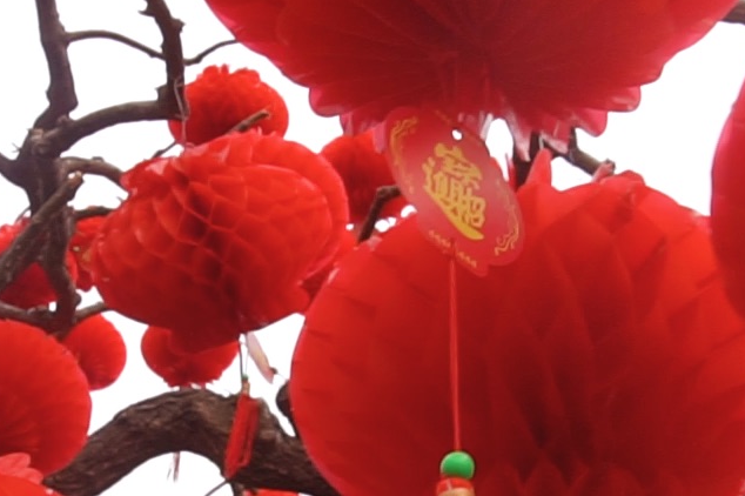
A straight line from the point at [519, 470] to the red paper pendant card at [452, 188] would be 0.151 meters long.
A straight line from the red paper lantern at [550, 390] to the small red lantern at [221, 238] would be 0.556 meters long.
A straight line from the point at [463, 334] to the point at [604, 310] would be 0.070 meters long.
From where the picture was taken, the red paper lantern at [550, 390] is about 0.670 meters away.
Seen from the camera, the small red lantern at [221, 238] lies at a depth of 1.141 meters.
